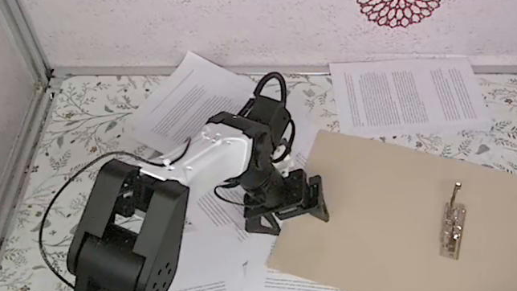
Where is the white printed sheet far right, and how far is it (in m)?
(429, 97), 1.195 m
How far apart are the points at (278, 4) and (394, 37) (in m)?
0.255
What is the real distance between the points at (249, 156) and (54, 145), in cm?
53.7
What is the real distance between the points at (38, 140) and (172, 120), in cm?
25.8
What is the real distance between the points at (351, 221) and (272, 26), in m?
0.439
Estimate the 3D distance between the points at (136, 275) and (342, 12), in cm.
75.8
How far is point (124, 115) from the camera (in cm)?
116.6
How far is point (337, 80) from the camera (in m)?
1.228
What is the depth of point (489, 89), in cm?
121.1
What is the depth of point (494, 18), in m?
1.199
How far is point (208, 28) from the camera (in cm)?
119.8
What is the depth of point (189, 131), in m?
1.141
